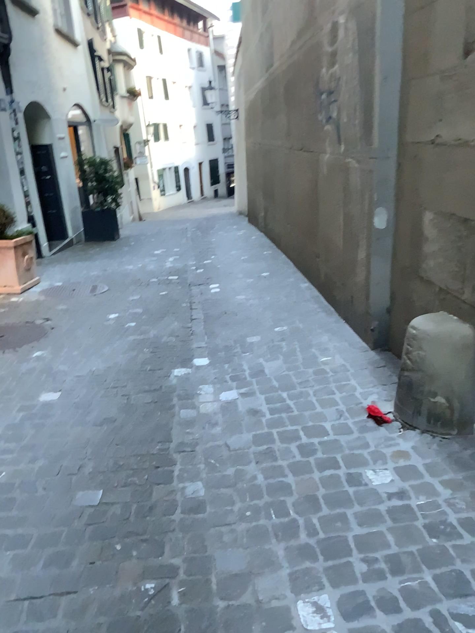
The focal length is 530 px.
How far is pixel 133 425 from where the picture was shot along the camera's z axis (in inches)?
100.0

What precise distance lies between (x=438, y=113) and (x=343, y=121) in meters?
1.19

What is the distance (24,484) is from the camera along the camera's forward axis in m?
2.09

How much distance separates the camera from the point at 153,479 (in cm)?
210

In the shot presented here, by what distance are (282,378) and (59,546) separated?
4.98 feet

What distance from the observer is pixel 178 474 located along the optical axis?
6.98 ft

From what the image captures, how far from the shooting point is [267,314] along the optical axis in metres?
4.10

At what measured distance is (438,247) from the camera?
2.53 m

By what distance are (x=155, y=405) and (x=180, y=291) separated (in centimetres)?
231

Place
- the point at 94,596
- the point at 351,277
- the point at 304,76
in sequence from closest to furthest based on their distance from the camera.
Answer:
the point at 94,596
the point at 351,277
the point at 304,76

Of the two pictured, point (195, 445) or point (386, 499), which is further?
point (195, 445)

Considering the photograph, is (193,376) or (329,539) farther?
(193,376)

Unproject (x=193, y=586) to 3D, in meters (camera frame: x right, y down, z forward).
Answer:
(-0.13, 0.83, 1.57)

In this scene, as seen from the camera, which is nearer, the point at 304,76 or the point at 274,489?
the point at 274,489

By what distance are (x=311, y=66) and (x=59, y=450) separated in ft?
12.8

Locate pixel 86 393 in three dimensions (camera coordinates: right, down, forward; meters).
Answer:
(-0.83, 0.46, 2.91)

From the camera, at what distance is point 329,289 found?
4.39 m

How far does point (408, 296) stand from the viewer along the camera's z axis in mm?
2900

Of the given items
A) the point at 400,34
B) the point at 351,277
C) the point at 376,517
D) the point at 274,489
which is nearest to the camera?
the point at 376,517

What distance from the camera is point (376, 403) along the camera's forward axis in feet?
8.38

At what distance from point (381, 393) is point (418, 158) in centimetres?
120

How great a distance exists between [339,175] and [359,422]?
82.8 inches

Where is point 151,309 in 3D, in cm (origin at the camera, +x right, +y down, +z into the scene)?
(-73, 0, 449)
